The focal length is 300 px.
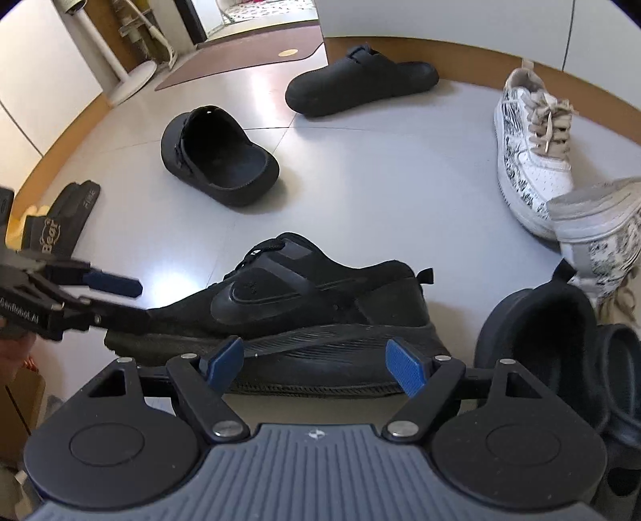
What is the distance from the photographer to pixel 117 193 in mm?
512

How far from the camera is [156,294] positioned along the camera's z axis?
36.1cm

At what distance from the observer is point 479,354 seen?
24.6 centimetres

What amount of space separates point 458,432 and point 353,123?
0.49 meters

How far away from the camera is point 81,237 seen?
0.48 metres

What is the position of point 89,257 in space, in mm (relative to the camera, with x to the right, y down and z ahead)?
(-436, -32, 438)

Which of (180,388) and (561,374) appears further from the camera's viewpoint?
(561,374)

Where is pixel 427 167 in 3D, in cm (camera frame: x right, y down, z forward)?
(14.8, -14.7, 37.6)

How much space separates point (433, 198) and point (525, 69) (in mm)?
295

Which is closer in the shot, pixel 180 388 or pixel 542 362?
pixel 180 388

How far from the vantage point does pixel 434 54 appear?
0.45 metres

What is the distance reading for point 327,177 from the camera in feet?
1.30

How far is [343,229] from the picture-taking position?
1.154ft

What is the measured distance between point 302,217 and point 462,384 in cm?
31.8

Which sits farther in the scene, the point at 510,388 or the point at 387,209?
the point at 387,209

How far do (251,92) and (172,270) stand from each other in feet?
1.53

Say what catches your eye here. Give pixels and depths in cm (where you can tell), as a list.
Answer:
- black suede lace-up sneaker (305, 297)
- wooden skirting (461, 50): 41.3 cm
- pale grey tiled floor (361, 192): 37.4 cm
- open-backed black rubber clog (216, 160): 41.2 cm

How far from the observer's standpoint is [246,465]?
1.79 inches
